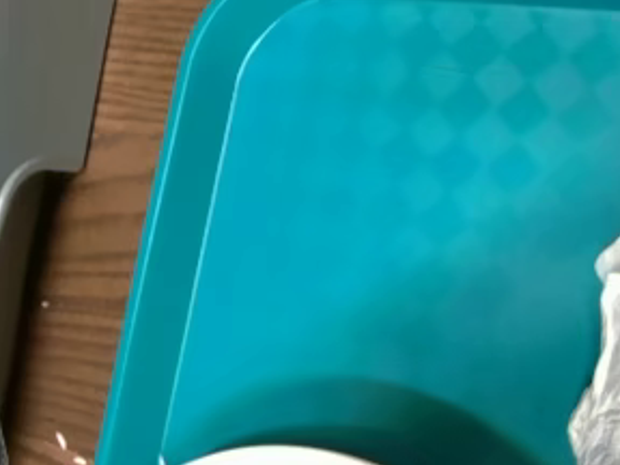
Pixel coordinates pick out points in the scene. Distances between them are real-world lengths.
point 242,328 distance from point 382,373 - 50 mm.
lens-to-point 220,334 distance - 240 mm.
closer: point 382,373 or point 69,33 - Point 382,373.
depth of point 242,328 - 237 mm.
